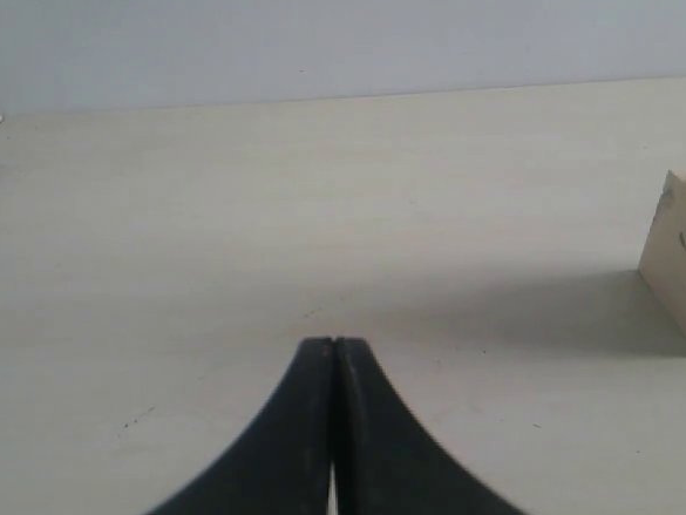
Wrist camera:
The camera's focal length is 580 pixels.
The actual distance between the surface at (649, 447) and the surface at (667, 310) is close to 11 centimetres.
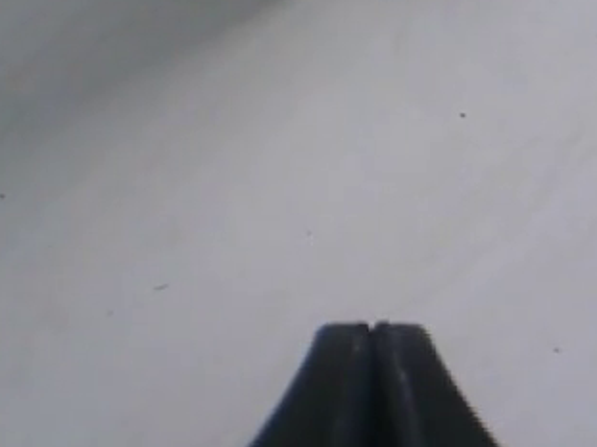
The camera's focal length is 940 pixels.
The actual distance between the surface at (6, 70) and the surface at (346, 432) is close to 22 centimetres.
